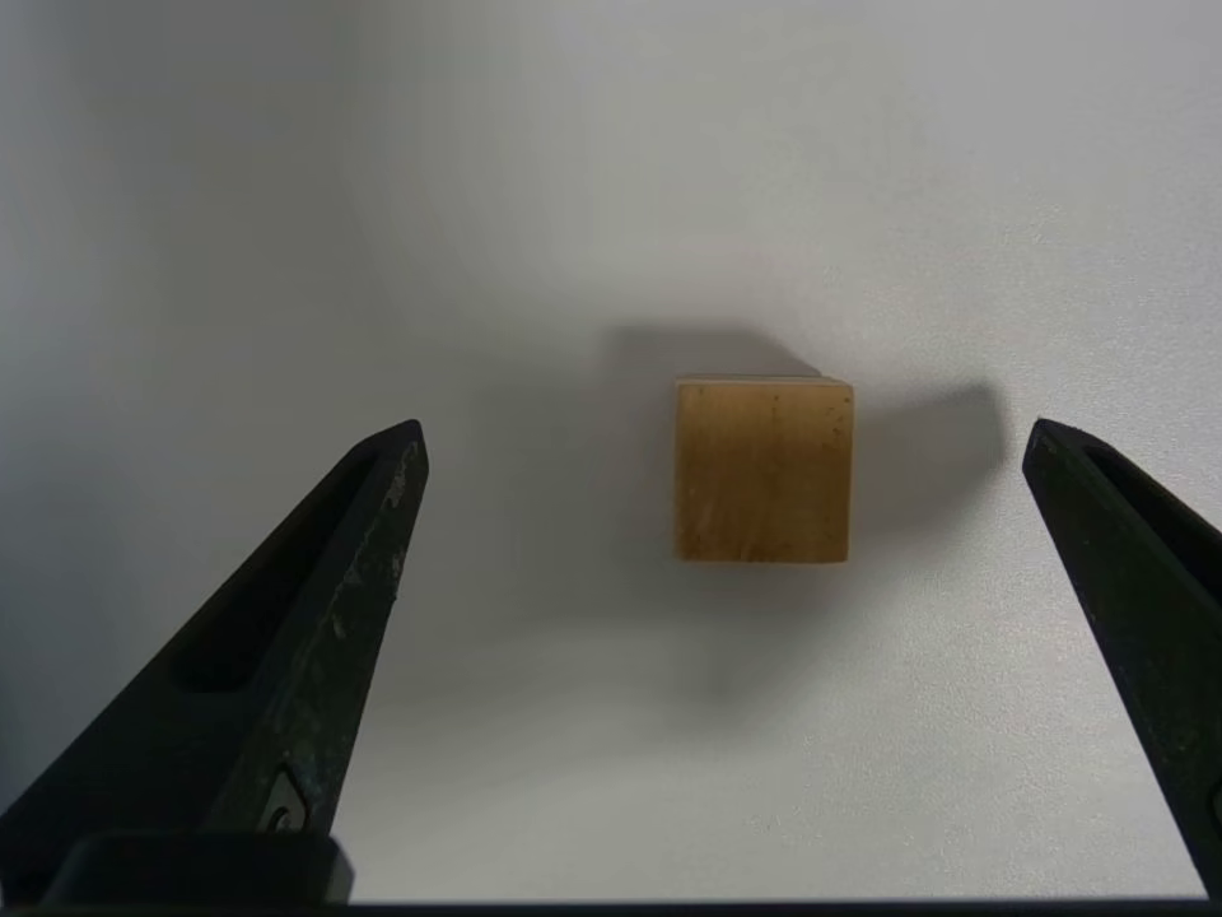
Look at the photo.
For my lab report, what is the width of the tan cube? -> roughly 2.5cm
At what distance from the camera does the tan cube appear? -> roughly 11.8cm
